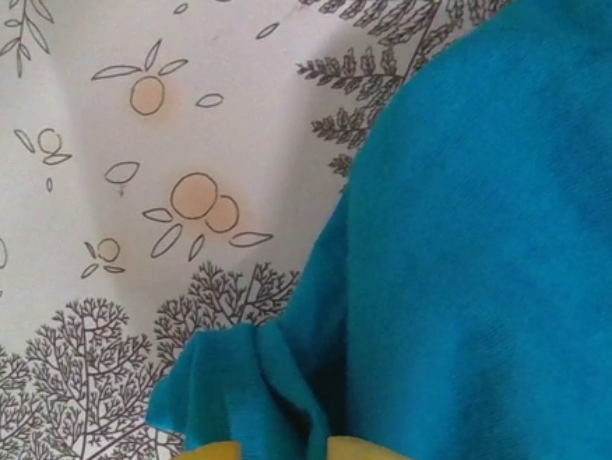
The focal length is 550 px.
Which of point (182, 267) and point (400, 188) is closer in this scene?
point (400, 188)

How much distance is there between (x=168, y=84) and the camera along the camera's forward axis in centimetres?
11.8

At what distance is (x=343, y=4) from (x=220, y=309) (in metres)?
0.068

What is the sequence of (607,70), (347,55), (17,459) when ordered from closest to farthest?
(607,70) < (347,55) < (17,459)

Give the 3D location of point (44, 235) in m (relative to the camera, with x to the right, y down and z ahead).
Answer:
(-0.062, 0.001, 0.126)

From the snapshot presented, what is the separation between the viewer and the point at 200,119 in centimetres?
11.7

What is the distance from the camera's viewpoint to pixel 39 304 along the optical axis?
127 millimetres

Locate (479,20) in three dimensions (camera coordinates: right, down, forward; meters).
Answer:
(0.033, -0.039, 0.107)

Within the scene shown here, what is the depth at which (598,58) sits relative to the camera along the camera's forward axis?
84mm

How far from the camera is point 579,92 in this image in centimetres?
8.4

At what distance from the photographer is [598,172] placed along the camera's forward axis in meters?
0.085

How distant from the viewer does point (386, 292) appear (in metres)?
0.090

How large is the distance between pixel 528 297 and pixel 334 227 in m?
0.037

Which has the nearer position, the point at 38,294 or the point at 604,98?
the point at 604,98

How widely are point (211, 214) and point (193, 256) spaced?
0.41 inches

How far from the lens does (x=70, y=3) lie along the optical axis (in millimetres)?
121

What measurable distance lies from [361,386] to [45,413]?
0.085 meters

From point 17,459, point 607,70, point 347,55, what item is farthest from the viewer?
point 17,459

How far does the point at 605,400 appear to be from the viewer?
0.292 feet

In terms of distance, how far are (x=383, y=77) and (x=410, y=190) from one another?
33 millimetres

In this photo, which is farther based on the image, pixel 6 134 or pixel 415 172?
pixel 6 134

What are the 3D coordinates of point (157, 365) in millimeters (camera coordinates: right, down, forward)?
(-35, 32, 123)

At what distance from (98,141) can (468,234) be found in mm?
83
